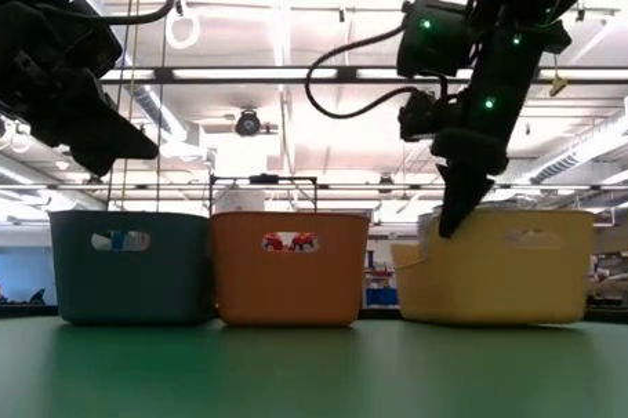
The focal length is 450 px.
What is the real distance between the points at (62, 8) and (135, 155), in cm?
12.9
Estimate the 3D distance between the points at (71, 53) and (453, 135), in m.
0.324
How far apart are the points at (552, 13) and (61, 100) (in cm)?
45.6
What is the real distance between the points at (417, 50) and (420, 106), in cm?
5.7
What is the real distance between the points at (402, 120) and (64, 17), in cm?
31.2
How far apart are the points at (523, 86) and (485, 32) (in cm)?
6.8
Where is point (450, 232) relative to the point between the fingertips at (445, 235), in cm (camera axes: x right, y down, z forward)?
0.3, -0.3, -0.8
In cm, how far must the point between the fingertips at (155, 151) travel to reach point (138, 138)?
1.6
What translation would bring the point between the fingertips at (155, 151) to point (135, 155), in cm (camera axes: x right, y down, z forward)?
-1.7, 0.3, 0.3
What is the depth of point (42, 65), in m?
0.355
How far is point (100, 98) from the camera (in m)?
0.354
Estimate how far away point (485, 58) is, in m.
0.427
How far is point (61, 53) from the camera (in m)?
0.355
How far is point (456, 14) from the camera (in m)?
0.432
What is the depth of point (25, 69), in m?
0.309
